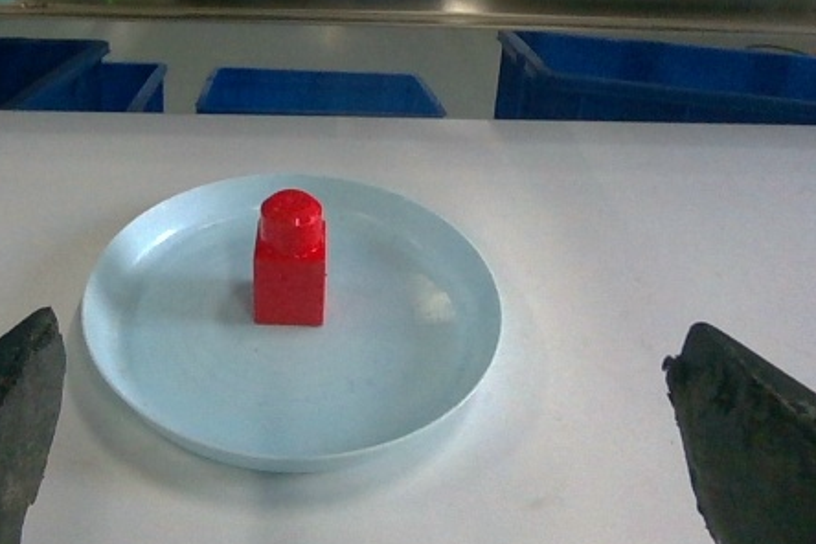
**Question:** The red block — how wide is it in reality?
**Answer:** 0.031 meters.

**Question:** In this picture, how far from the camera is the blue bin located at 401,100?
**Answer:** 1.316 meters.

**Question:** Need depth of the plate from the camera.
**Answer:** 0.301 meters.

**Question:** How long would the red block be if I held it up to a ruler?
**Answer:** 0.061 meters.

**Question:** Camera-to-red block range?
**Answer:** 0.314 meters.

